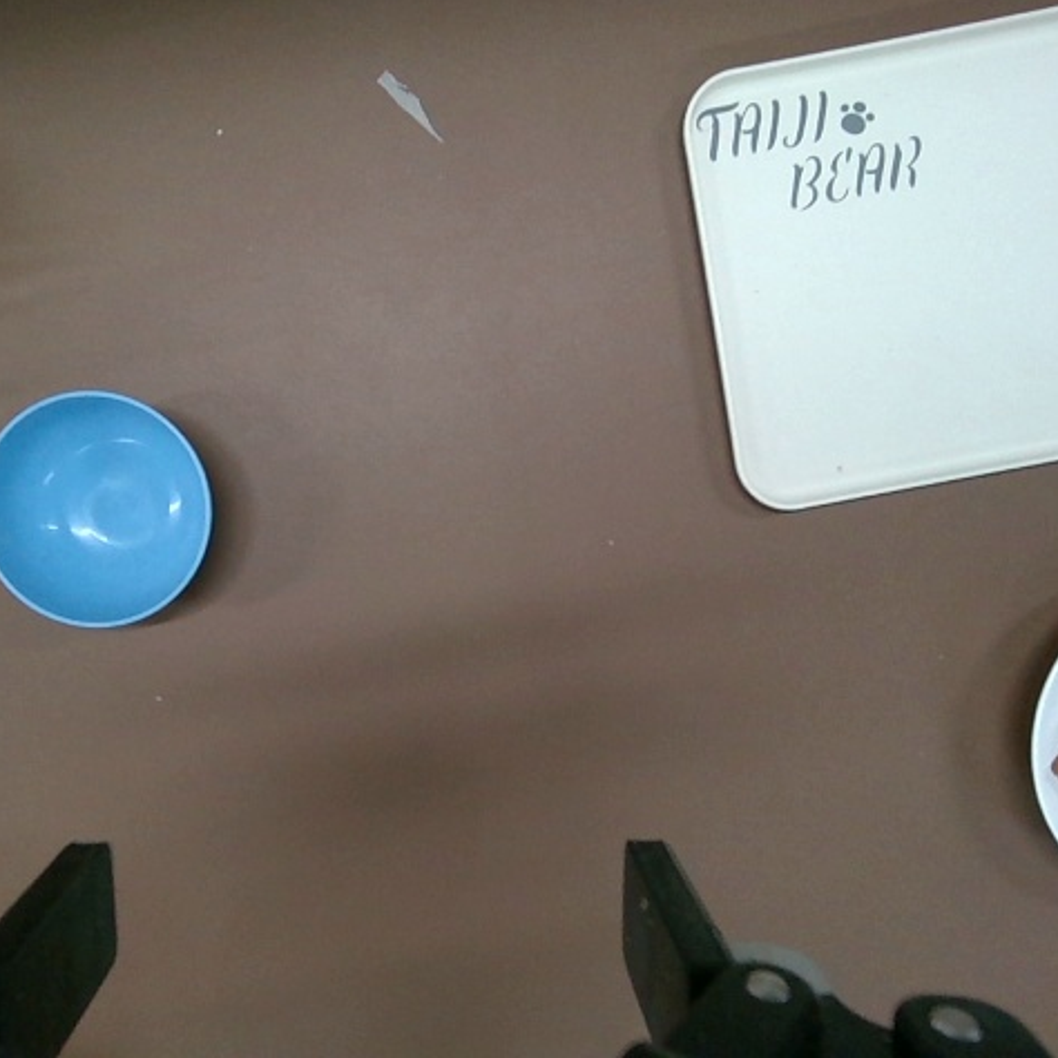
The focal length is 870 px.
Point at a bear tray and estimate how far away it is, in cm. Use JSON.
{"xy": [956, 255], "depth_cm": 52.0}
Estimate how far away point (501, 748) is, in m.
0.545
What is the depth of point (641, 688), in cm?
54.2
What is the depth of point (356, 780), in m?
0.548
